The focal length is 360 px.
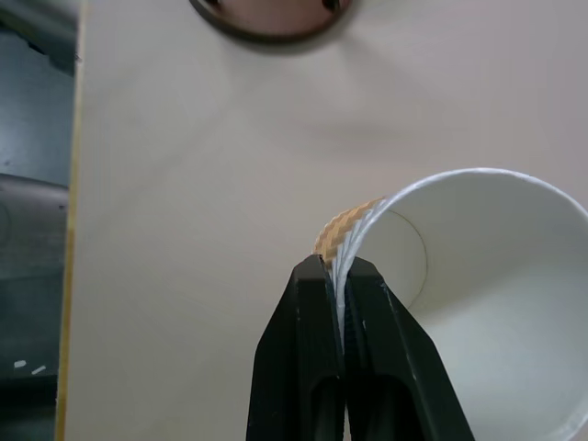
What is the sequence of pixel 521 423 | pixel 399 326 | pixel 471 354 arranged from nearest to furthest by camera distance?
pixel 399 326 < pixel 521 423 < pixel 471 354

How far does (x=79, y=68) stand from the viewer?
0.188 m

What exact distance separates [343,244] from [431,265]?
81mm

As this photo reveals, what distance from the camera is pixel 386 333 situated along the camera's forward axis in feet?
0.209

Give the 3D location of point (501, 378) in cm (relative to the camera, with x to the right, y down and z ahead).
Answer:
(5.9, 4.4, 10.0)

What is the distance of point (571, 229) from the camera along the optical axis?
0.252ft

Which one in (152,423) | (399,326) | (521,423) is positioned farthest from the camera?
(152,423)

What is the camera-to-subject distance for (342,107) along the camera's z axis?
8.09 inches

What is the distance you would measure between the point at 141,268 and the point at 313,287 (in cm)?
14.0

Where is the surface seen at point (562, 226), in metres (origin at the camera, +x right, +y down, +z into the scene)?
(0.059, 0.001, 0.078)

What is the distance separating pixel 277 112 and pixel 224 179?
48 mm

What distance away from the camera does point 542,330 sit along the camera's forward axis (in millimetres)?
95

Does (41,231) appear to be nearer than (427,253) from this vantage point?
No

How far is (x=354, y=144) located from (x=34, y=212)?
0.278 metres

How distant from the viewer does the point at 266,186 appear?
19.7 cm

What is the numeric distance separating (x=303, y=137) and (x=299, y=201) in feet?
0.119

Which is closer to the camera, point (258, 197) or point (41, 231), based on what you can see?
point (258, 197)

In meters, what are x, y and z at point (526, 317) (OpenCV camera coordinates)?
(0.066, 0.027, 0.100)

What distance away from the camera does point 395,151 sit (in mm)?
207

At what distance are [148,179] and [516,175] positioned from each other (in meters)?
0.168

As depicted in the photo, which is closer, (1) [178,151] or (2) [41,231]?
(1) [178,151]

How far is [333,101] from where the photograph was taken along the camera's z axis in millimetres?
205

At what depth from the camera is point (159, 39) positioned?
0.194 m
